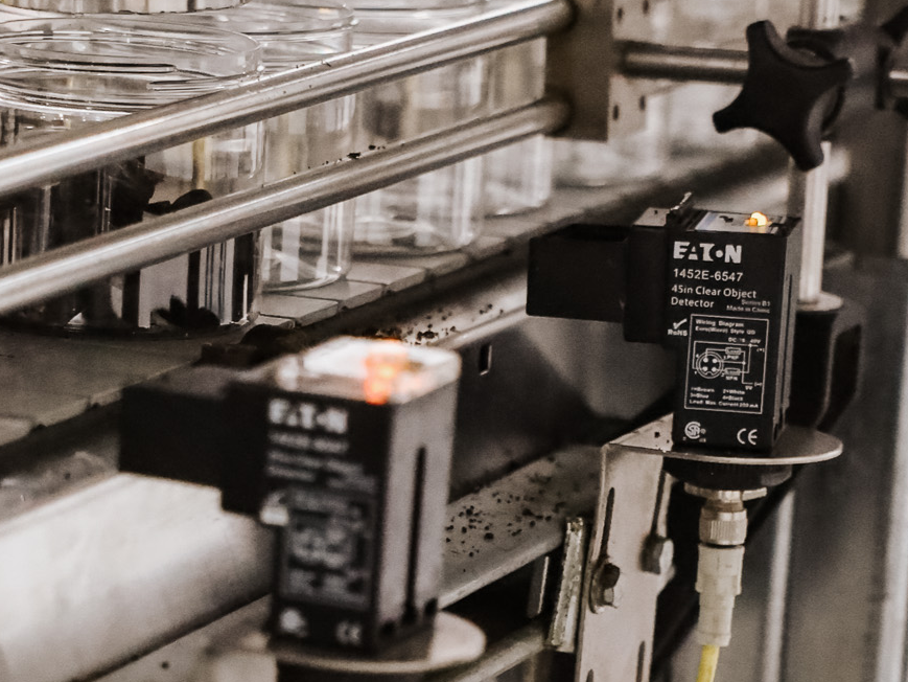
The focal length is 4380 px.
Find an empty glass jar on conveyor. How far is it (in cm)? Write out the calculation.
Location: (117, 191)
Edge pixels: (50, 20), (185, 333)
Size in pixels = sqrt((185 - 50)^2 + (333 - 20)^2) = 341 px
Real size: about 9.8 cm
Distance = focal length * real size / size in pixels = 4380 * 9.8 / 341 = 125.9 cm
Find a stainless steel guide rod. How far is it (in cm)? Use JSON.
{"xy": [132, 137], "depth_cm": 113.3}
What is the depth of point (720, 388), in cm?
126.0
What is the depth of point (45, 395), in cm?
119.9
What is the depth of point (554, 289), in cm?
128.1
